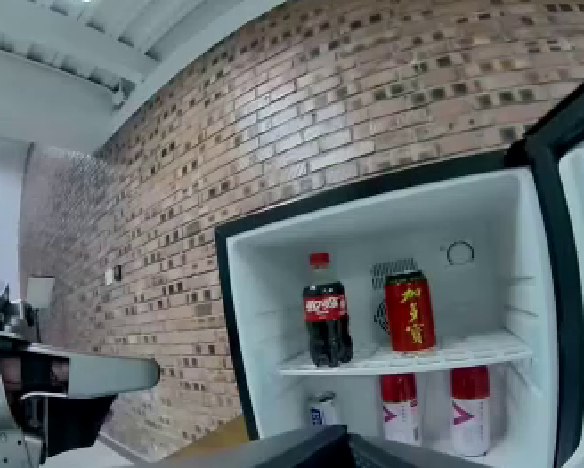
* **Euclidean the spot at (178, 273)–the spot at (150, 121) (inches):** 37.2
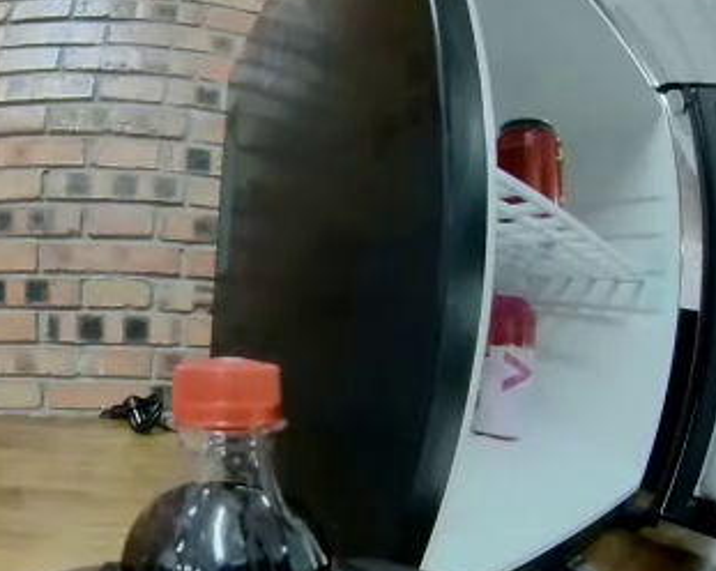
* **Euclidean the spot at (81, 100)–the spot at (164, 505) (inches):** 26.5
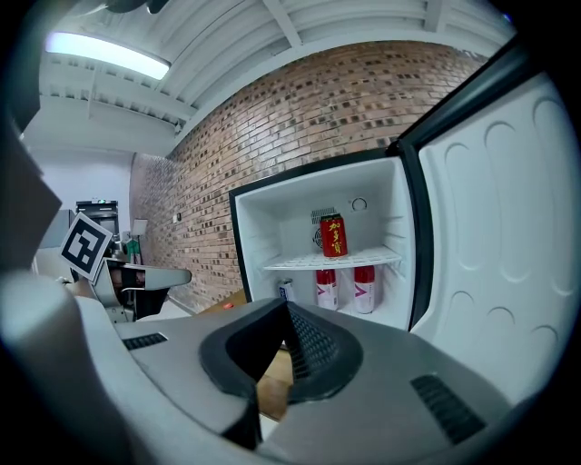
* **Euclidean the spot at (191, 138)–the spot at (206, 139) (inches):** 14.9
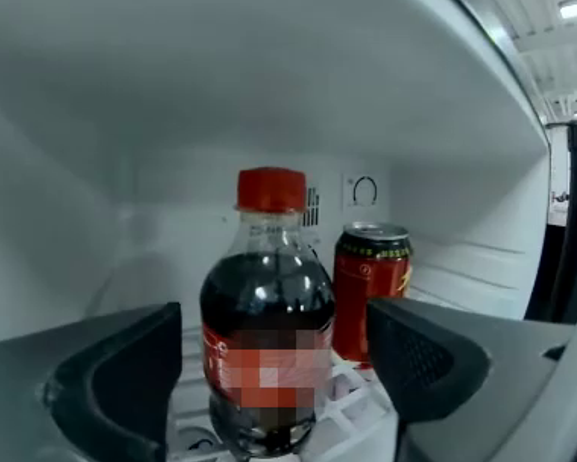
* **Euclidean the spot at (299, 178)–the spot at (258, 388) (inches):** 4.1
